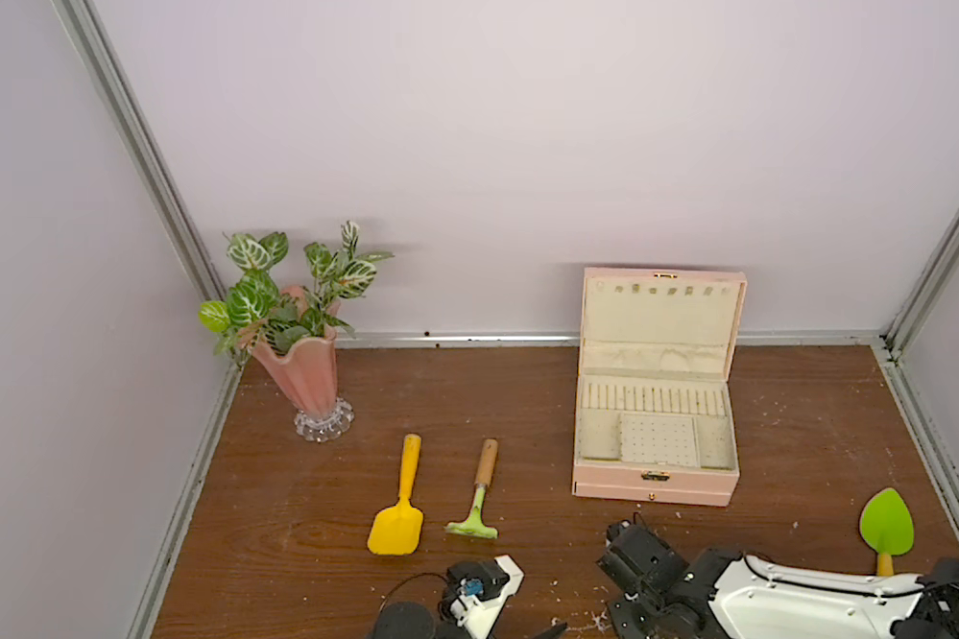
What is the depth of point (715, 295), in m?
1.01
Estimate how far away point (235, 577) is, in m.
0.96
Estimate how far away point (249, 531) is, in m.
1.01
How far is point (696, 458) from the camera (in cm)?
98.6
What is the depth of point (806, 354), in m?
1.24
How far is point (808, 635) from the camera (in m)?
0.56
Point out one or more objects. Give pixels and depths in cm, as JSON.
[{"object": "pink jewelry box", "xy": [658, 414], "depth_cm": 104.9}, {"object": "plant in pink vase", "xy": [295, 331], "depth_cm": 96.6}]
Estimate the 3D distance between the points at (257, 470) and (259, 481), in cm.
1.9
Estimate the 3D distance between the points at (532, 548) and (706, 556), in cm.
34.9
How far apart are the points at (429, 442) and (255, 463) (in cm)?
27.4
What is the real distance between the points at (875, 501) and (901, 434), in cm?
16.7
